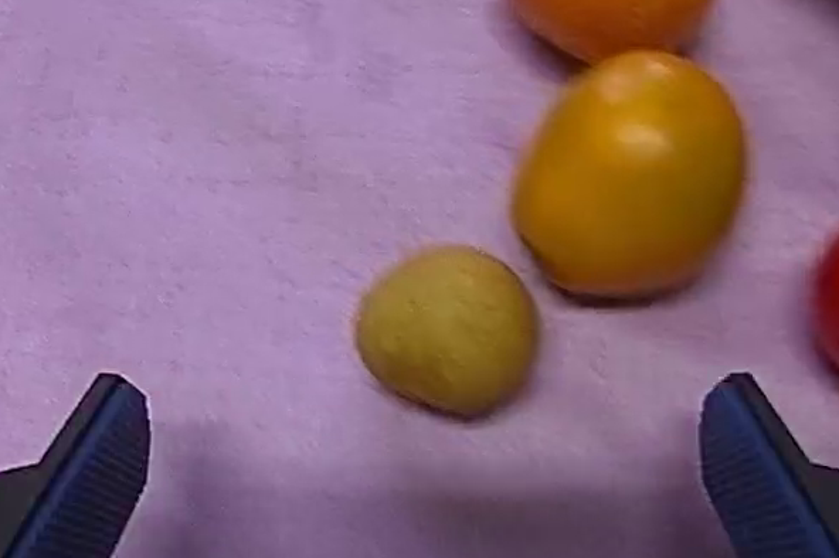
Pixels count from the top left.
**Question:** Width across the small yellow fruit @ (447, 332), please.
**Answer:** 0.028 metres

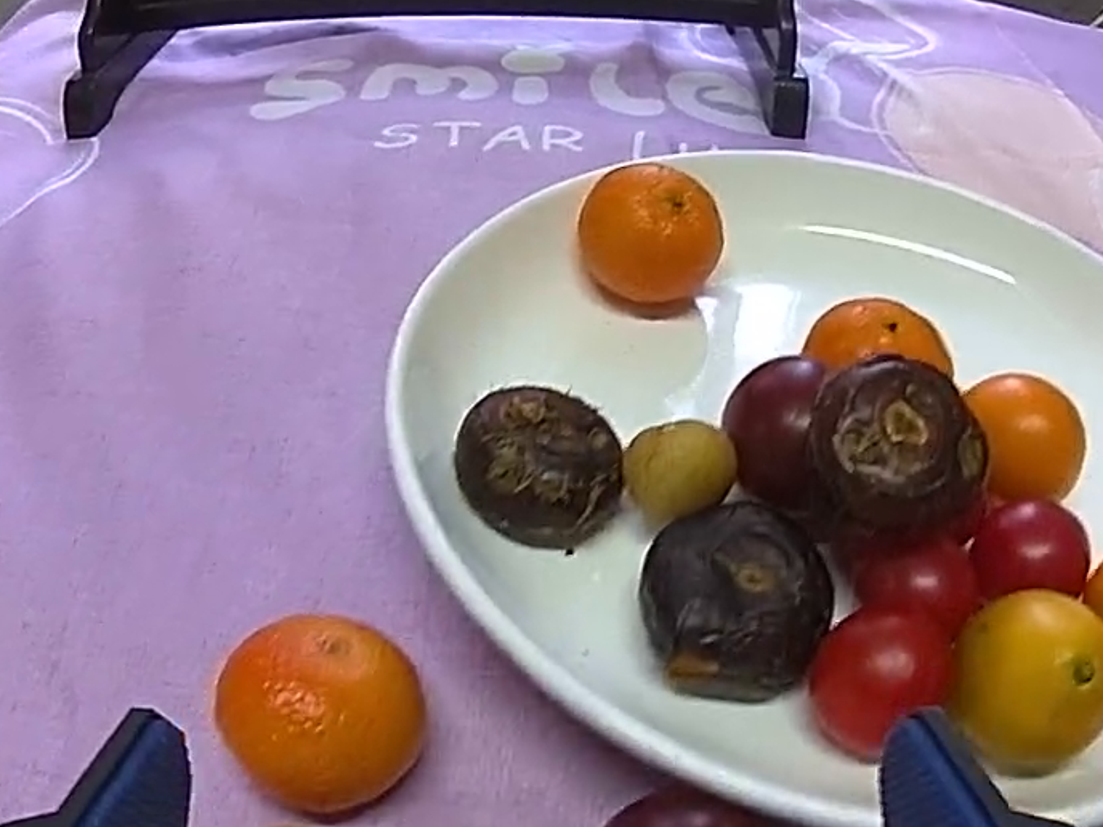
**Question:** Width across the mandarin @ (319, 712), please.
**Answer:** 0.042 metres

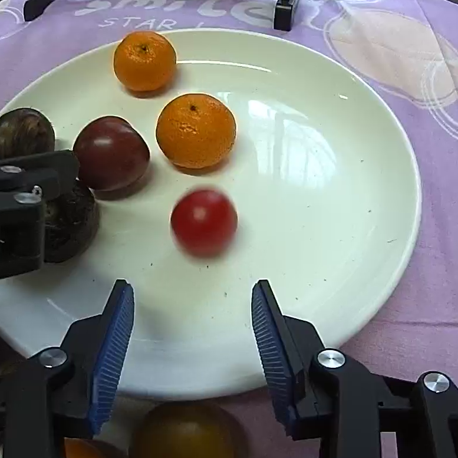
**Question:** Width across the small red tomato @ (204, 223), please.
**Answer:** 0.030 metres

